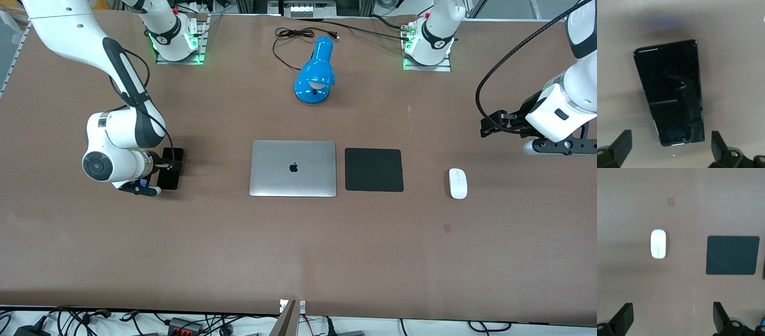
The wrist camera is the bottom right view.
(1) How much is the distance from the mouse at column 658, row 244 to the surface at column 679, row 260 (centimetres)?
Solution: 10.8 cm.
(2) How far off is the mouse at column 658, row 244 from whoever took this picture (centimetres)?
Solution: 52.2 cm.
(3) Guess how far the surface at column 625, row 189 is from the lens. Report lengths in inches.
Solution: 19.2 in.
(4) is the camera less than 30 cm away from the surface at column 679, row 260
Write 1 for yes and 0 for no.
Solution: 0
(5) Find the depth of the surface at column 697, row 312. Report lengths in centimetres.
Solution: 60.5 cm.
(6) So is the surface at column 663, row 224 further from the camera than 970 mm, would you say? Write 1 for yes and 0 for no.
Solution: 0
